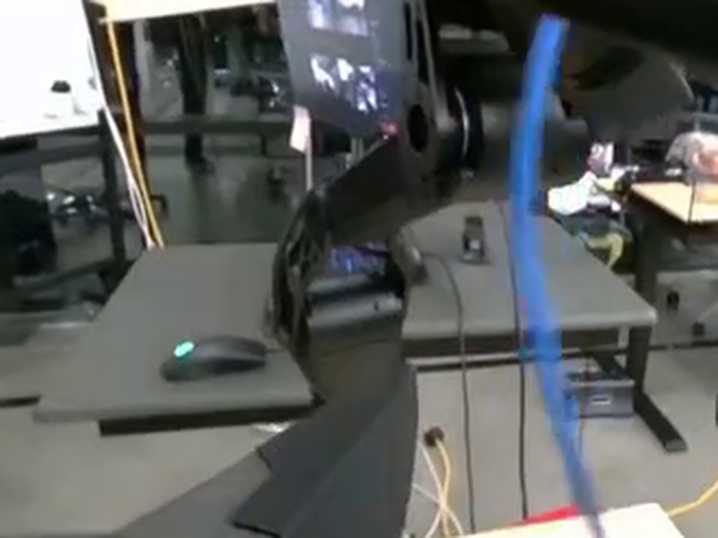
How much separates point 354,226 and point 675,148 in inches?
91.82

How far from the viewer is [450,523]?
1.99 m

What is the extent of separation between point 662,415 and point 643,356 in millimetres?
253

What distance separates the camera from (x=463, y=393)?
101.88 inches

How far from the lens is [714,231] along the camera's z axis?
6.568 ft

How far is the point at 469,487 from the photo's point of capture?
2153 mm

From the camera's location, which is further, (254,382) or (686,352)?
(686,352)

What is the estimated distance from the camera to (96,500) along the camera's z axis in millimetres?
2204

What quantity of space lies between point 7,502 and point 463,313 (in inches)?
71.86

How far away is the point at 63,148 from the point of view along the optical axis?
3.04 metres

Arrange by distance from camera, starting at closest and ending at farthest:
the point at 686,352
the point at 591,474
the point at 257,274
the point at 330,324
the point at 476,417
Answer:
the point at 330,324 → the point at 257,274 → the point at 591,474 → the point at 476,417 → the point at 686,352

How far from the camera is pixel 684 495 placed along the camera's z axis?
2005 millimetres

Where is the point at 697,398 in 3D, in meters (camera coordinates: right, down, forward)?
(1.308, 0.505, 2.519)

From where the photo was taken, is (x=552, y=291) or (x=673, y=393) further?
(x=673, y=393)

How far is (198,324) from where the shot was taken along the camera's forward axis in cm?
110.2

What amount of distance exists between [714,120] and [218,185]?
2308mm

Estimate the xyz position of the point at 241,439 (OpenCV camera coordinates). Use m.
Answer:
(-0.374, 0.569, 2.458)
